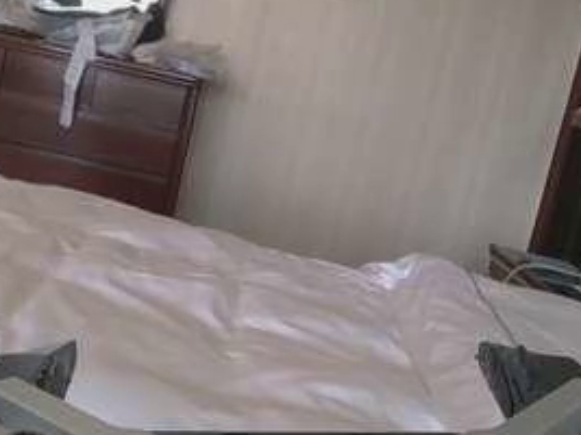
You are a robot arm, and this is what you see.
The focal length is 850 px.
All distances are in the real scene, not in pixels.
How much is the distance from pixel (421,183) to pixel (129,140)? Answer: 4.4 ft
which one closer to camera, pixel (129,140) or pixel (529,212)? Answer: pixel (129,140)
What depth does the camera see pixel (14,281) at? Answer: 3.9 ft
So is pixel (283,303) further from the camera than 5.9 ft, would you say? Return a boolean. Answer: false
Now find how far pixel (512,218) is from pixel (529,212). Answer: 0.3 ft
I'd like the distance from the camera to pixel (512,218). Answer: 12.8 ft
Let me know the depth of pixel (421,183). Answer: 12.7 ft
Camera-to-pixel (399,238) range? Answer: 12.8 ft
